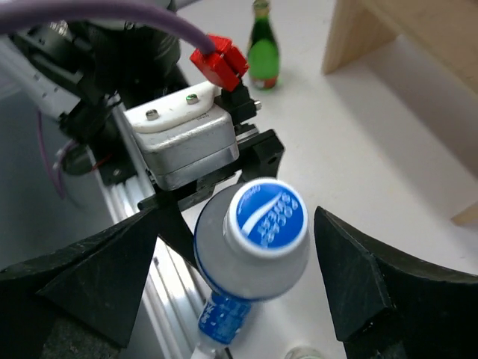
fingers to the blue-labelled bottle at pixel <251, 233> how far Looks like 5cm.
